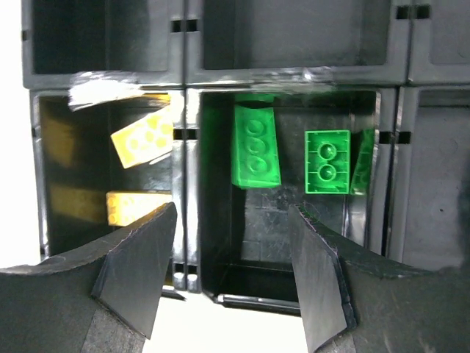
sideways offset the green lego located at [327, 147] vs gripper
Answer in a sentence.
The TCP must translate sideways to align with the green lego located at [327, 147], by 69 mm right.
sideways move needed to align with the small green brick located at [361, 176]? Answer in a sentence.
The left-right offset of the small green brick located at [361, 176] with respect to the end effector is 83 mm right.
How far forward along the approach axis does the green lego located at [327, 147] sit relative to the gripper's fingertips? Answer in a sentence.
Counting only the direction the gripper points, the green lego located at [327, 147] is ahead of the jaw tips by 73 mm.
depth of the small green brick located at [361, 176]
Answer in a sentence.
In camera coordinates, the small green brick located at [361, 176] has a depth of 184 mm.
